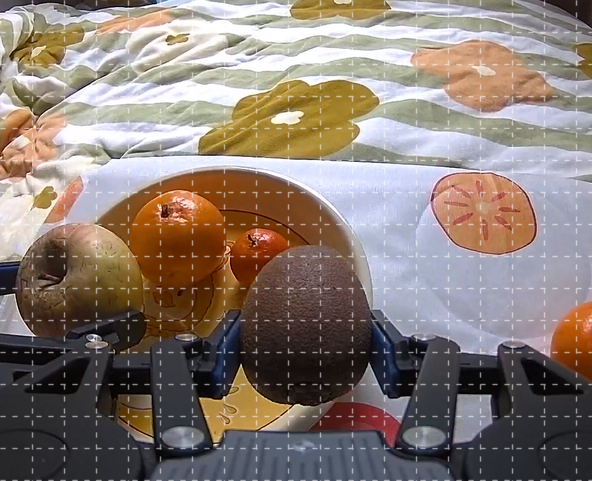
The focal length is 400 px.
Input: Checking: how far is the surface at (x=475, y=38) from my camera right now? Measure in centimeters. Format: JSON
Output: {"estimate_cm": 78.1}
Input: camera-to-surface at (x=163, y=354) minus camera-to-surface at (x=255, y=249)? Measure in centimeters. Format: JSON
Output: {"estimate_cm": -13.8}
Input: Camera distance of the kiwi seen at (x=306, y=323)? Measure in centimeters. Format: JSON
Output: {"estimate_cm": 11.7}
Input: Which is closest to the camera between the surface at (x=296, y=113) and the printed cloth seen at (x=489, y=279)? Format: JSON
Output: {"estimate": "printed cloth seen at (x=489, y=279)"}
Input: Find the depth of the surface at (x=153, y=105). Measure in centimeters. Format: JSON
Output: {"estimate_cm": 75.3}
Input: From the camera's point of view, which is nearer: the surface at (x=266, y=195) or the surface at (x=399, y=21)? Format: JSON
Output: {"estimate": "surface at (x=266, y=195)"}
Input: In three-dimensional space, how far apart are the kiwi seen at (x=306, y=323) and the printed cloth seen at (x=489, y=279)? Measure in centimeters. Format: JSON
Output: {"estimate_cm": 17.4}
